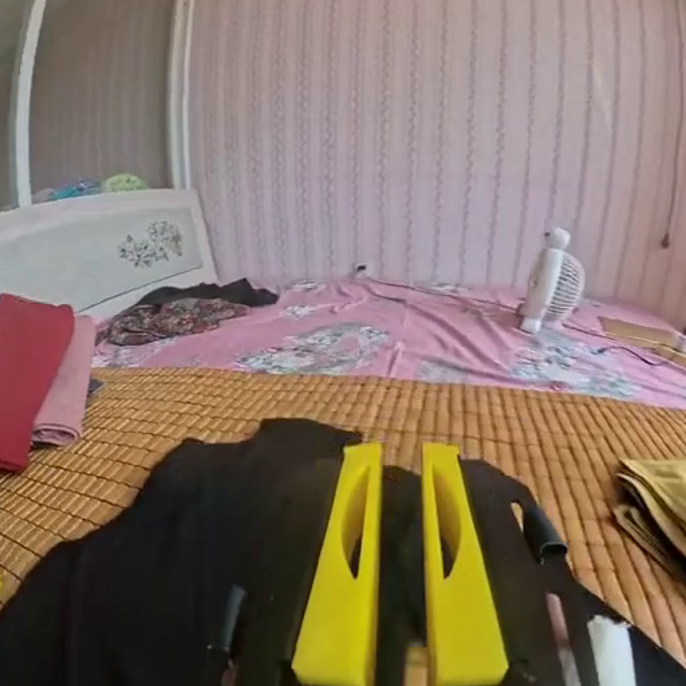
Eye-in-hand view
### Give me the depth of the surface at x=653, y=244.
131.5cm

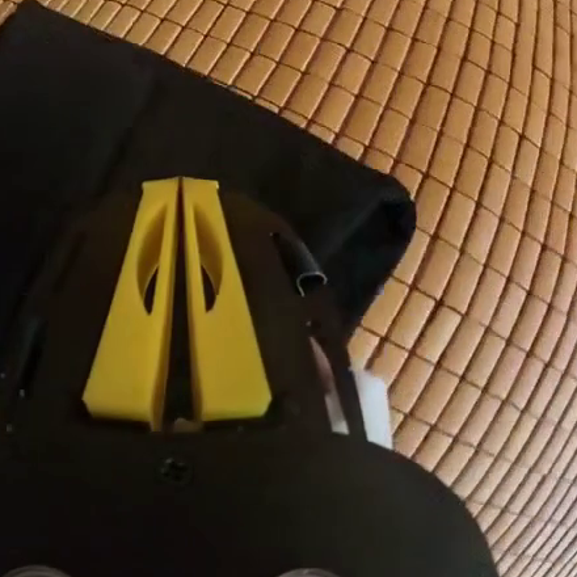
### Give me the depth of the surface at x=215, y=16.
24.7cm

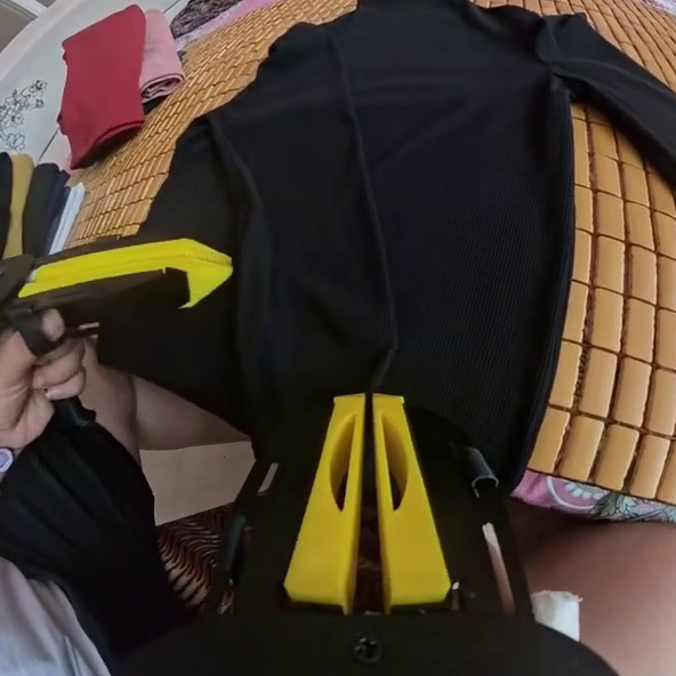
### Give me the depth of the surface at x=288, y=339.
21.5cm

